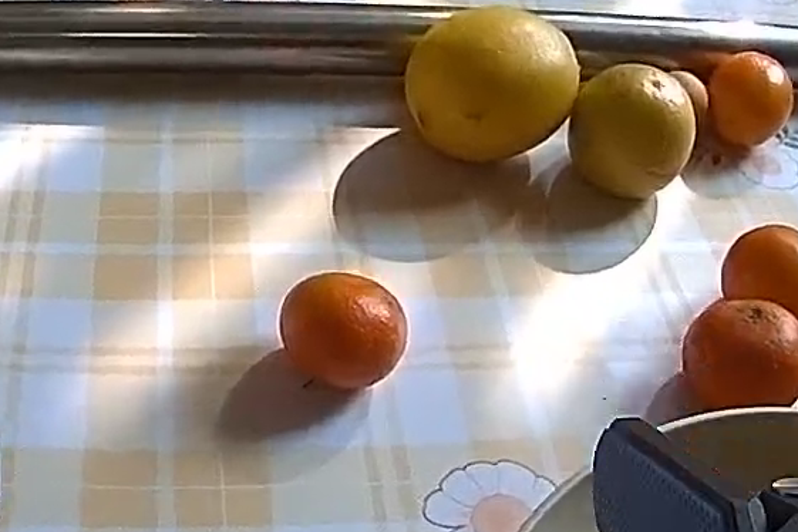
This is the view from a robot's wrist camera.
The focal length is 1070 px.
### If the tangerine at (337, 323) is struck on the side facing toward the yellow fruit at (488, 73), which way does it get knocked from the camera's view, right or left?
left

### To crop this photo so the tangerine at (337, 323) stays in but the yellow fruit at (488, 73) is cut off, which side should I trim from, left or right?
right

